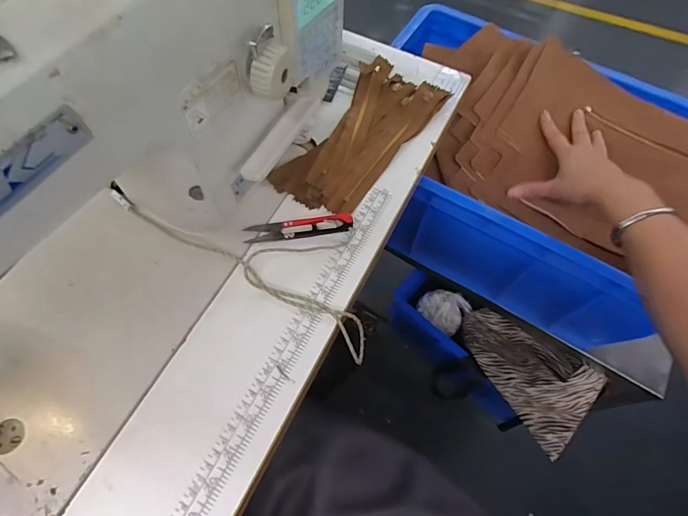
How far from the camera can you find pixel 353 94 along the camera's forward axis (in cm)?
48.6

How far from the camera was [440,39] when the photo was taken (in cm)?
69.6

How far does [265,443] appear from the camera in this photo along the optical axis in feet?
1.045

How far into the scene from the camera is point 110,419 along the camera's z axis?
0.321m

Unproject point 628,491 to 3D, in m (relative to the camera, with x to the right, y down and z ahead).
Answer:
(0.575, 0.473, 0.817)

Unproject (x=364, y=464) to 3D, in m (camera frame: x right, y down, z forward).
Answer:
(0.024, 0.234, 0.458)

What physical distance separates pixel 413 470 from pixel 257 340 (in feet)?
0.889

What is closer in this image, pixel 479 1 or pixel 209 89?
pixel 209 89

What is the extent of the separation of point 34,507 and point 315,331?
23.8 centimetres

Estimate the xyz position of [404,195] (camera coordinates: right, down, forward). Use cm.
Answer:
(6.3, -6.6, 42.3)

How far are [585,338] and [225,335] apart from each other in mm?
539

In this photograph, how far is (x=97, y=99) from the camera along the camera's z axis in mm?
220

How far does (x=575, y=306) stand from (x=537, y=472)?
1.952 feet

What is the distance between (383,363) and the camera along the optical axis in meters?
1.048

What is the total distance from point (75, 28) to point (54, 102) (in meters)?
0.040

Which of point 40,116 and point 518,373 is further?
point 518,373

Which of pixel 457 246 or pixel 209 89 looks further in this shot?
pixel 457 246

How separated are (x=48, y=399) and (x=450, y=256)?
51.3 centimetres

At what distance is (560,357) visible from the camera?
2.423 feet

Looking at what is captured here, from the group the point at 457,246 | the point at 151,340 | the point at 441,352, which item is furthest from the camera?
the point at 441,352

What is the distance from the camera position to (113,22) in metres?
0.214

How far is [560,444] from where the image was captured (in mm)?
663

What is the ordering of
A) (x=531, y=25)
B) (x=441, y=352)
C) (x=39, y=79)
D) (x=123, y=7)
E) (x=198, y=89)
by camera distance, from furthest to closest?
1. (x=531, y=25)
2. (x=441, y=352)
3. (x=198, y=89)
4. (x=123, y=7)
5. (x=39, y=79)
